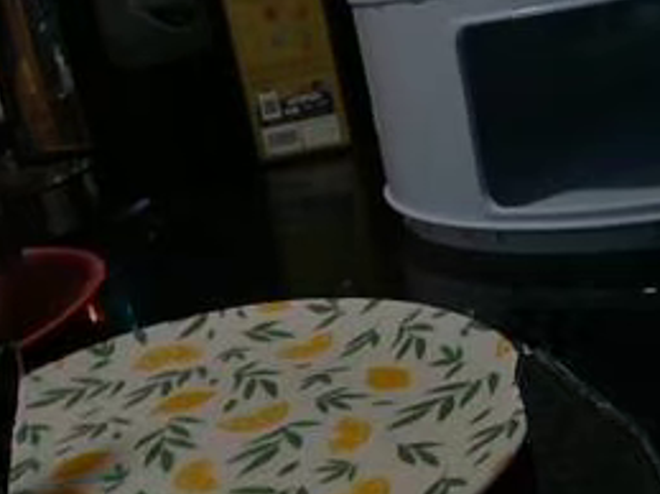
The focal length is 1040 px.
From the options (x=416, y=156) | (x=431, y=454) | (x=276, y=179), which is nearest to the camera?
(x=431, y=454)

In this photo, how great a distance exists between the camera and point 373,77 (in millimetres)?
466

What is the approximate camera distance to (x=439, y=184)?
1.434ft

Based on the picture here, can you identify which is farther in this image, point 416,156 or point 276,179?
point 276,179

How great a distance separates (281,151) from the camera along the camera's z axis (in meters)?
0.686

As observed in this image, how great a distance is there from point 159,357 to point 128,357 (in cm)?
1.1

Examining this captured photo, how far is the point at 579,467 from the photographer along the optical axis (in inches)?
3.92

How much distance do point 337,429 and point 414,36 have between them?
0.187 metres

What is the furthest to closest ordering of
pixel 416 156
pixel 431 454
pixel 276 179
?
pixel 276 179 → pixel 416 156 → pixel 431 454

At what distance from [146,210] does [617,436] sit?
56.4 centimetres

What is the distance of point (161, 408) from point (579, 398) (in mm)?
244

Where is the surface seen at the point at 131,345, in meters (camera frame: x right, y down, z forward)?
(-0.072, 0.036, 0.375)

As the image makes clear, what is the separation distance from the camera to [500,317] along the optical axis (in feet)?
1.195

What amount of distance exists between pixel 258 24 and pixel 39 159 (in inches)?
6.53

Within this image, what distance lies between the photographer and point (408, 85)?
43.3cm

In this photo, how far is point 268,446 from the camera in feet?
0.954

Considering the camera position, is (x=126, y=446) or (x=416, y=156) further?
(x=416, y=156)

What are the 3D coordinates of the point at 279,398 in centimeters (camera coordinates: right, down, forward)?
(-1.6, 4.6, 32.2)

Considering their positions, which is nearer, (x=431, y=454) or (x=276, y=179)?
(x=431, y=454)

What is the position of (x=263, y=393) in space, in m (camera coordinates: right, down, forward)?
(-0.021, 0.046, 0.327)

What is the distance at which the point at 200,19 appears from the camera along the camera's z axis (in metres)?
0.664

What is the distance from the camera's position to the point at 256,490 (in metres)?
0.267

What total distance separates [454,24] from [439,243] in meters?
0.099
